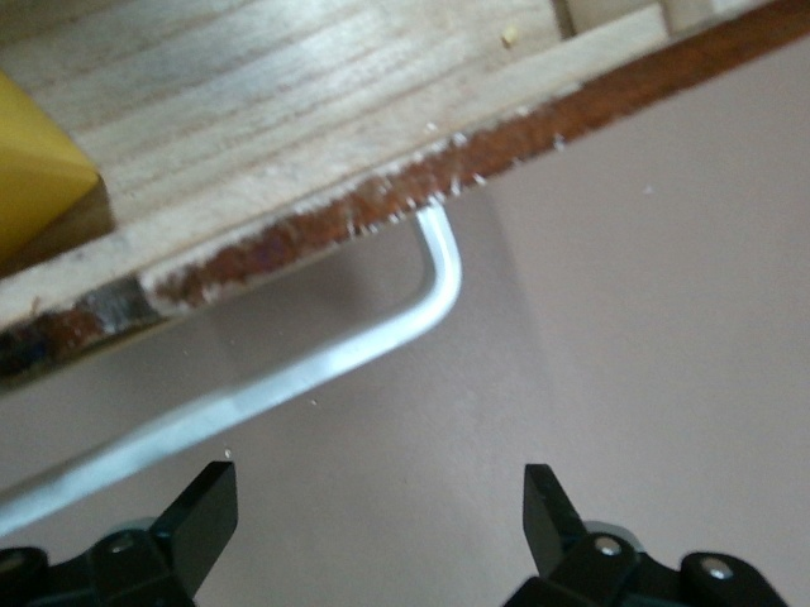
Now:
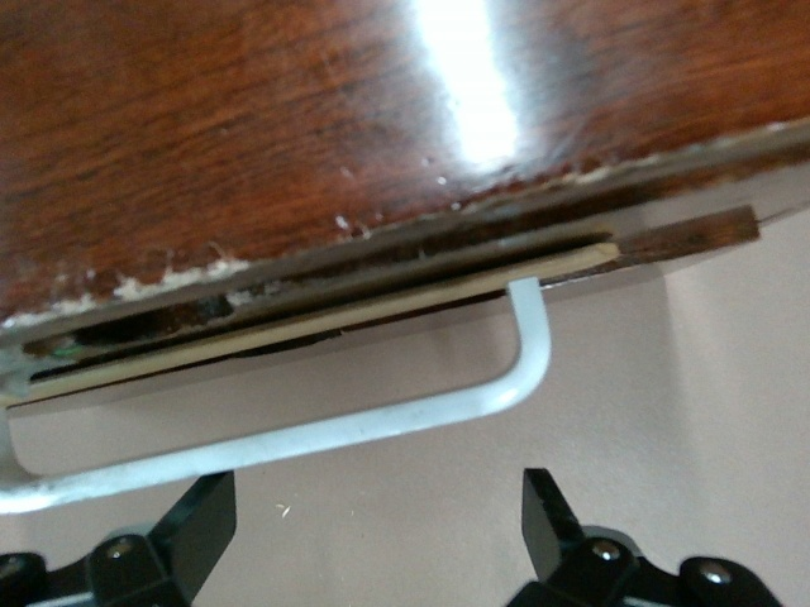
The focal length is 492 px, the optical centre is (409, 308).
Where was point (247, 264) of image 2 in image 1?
moved
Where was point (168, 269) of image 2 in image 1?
moved
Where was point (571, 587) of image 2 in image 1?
on the gripper
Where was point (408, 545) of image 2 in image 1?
hidden
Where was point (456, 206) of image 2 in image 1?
moved
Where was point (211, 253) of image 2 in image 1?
moved
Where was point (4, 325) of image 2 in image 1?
out of view
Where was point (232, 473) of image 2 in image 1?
on the gripper
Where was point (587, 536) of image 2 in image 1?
on the gripper
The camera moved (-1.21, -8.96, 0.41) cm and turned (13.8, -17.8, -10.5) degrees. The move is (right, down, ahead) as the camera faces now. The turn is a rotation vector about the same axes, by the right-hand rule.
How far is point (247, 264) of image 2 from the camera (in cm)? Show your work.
Same point in image 1: it moved, so can't triangulate
Estimated depth ≈ 7.0 cm
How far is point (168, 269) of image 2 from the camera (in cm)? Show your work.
Same point in image 1: it moved, so can't triangulate
Estimated depth ≈ 7.1 cm
